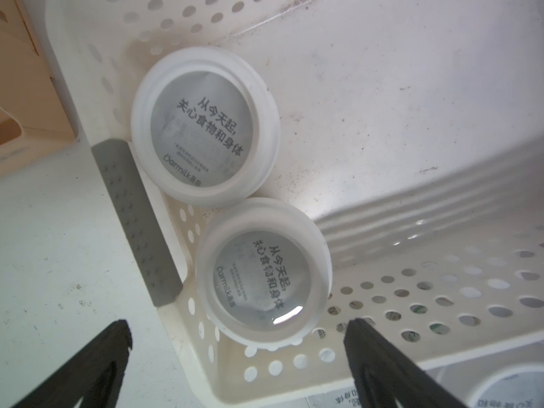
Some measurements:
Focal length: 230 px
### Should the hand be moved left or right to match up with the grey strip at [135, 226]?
left

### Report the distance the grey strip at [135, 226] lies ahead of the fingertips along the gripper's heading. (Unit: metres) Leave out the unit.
0.030

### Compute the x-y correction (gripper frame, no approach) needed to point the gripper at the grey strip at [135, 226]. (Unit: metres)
0.049 left and 0.029 up

